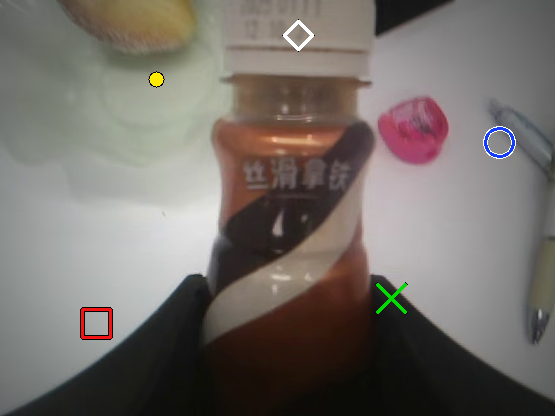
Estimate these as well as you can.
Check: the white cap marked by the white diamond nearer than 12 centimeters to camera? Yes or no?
yes
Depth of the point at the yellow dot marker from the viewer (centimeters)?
32.8 centimeters
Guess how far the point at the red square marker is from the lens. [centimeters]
25.2 centimeters
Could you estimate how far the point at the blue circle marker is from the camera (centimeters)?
27.4 centimeters
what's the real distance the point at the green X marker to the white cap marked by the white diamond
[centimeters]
6.3 centimeters
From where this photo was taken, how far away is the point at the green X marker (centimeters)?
10.2 centimeters
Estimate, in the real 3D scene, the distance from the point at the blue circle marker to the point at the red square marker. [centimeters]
27.1 centimeters
